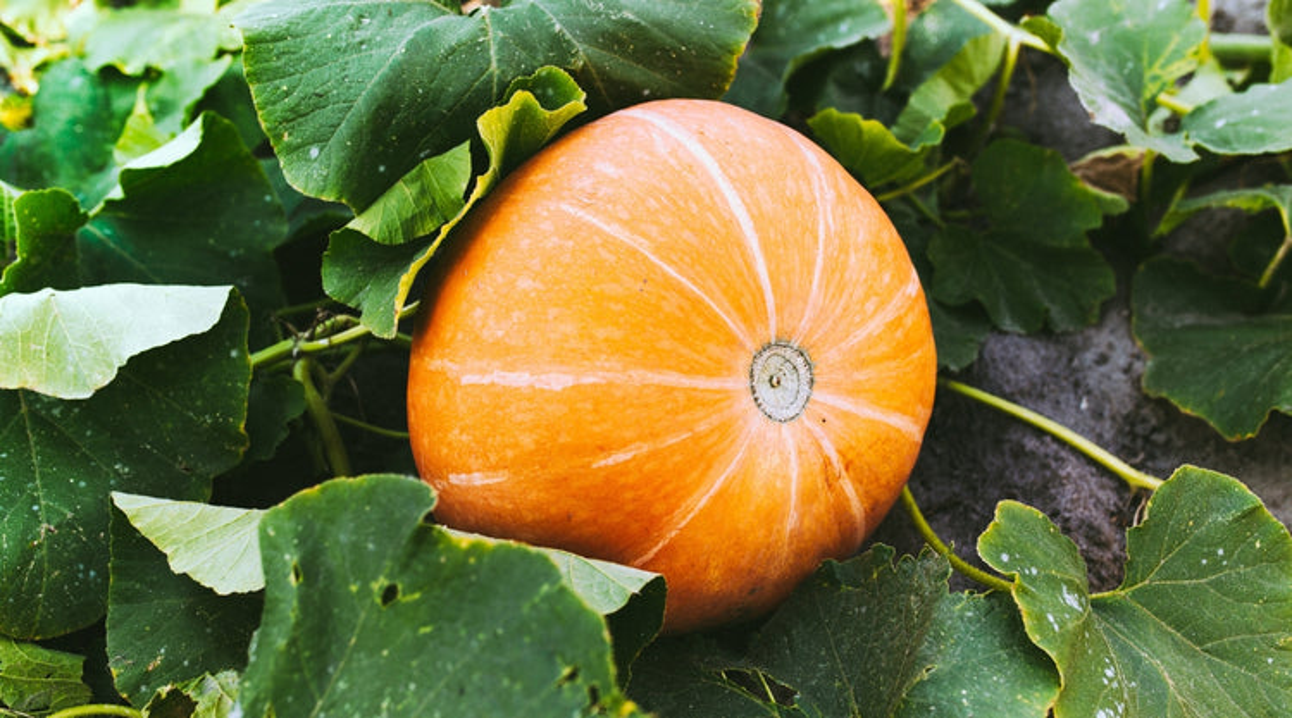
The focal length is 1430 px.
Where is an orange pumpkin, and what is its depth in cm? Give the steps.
Pixel: (677, 359)
Edges: (414, 343), (936, 369)
Apparent span = sqrt((936 - 414)^2 + (369 - 343)^2) = 523 px
Real span ≈ 25.0 cm
Depth = focal length * real span / apparent span = 1430 * 25.0 / 523 = 68.4 cm
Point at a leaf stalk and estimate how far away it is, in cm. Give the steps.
Pixel: (1058, 434)
Edges: (939, 377), (1158, 486)
Apparent span = sqrt((1158 - 939)^2 + (486 - 377)^2) = 245 px
Real span ≈ 14.2 cm
Depth = focal length * real span / apparent span = 1430 * 14.2 / 245 = 82.9 cm
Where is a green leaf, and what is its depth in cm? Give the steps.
Pixel: (402, 262)
Edges: (347, 303), (567, 76)
Apparent span = sqrt((567 - 347)^2 + (303 - 76)^2) = 316 px
Real span ≈ 15.8 cm
Depth = focal length * real span / apparent span = 1430 * 15.8 / 316 = 71.5 cm
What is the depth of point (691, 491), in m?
0.67
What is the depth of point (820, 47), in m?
0.89
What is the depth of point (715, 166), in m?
0.70
